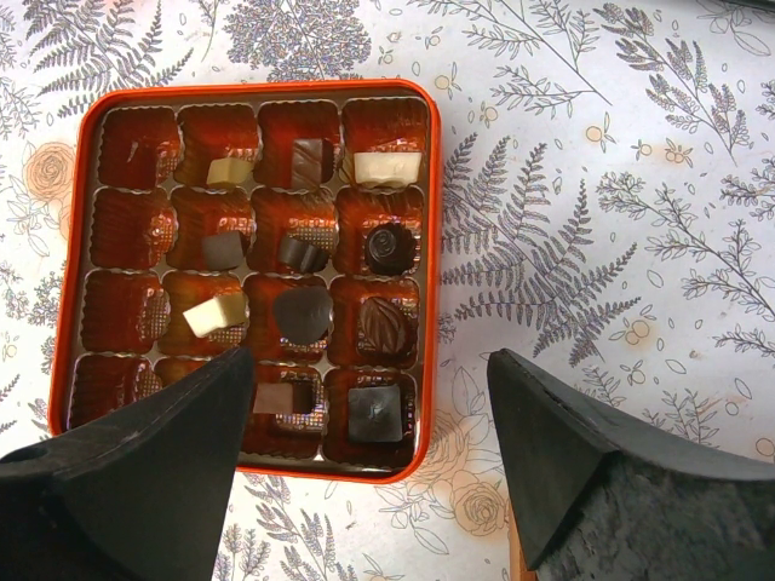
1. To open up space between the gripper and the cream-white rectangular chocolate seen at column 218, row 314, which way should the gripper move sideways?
right
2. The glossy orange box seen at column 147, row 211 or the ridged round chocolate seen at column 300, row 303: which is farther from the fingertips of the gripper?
the glossy orange box
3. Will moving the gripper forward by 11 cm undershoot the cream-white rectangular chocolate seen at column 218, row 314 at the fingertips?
no
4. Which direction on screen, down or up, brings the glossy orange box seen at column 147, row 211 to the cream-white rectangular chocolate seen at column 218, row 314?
down
